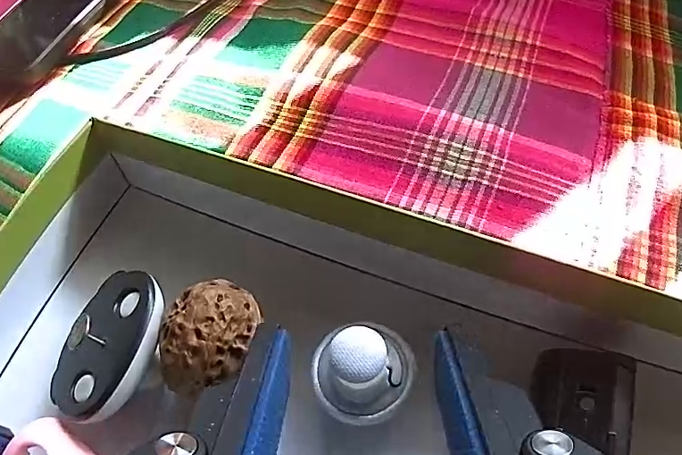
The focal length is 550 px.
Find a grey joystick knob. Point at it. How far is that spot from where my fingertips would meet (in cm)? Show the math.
Where the fingertips would meet: pixel (361, 354), depth: about 12.9 cm
Grey joystick knob: pixel (362, 367), depth: about 11.4 cm
Ahead = object depth - fingertip depth = 11.4 - 12.9 = -1.5 cm
Right of the fingertips: about 0.0 cm
Down from the fingertips: about -0.1 cm
Straight-line distance = sqrt(ahead^2 + right^2 + down^2) = sqrt((-1.5)^2 + 0.0^2 + (-0.1)^2) = 1.5 cm
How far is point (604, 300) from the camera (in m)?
0.120
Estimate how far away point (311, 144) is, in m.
0.192
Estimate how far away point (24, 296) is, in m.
0.149
